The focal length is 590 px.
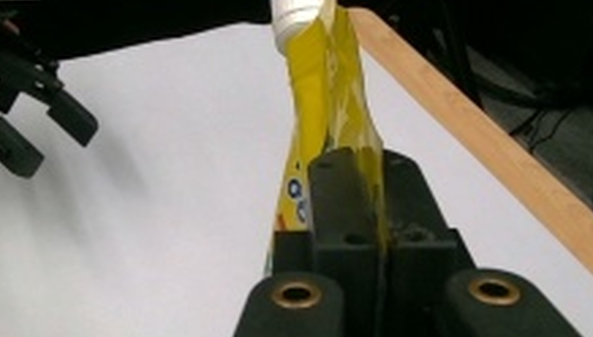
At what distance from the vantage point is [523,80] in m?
1.804

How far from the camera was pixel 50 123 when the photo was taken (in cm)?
53.8

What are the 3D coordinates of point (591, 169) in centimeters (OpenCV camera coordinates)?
(80.2, 0.3, 158.7)

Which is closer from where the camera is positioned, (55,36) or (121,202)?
(121,202)

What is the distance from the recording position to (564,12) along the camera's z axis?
1.577 metres

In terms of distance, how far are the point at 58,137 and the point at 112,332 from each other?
0.206m

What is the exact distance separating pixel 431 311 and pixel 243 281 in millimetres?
369

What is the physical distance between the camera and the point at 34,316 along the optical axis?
404 millimetres

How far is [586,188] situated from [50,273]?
1.449m

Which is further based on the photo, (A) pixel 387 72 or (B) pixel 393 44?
(B) pixel 393 44

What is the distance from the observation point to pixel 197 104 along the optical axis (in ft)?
1.888

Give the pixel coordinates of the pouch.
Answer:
(330, 112)

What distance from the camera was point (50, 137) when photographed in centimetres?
52.5

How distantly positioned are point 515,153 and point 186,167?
321mm

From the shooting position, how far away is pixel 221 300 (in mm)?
425

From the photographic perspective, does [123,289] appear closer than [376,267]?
No

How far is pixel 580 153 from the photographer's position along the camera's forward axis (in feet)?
5.350

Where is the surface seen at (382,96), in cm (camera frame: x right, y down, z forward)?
(8.9, -7.5, 61.1)
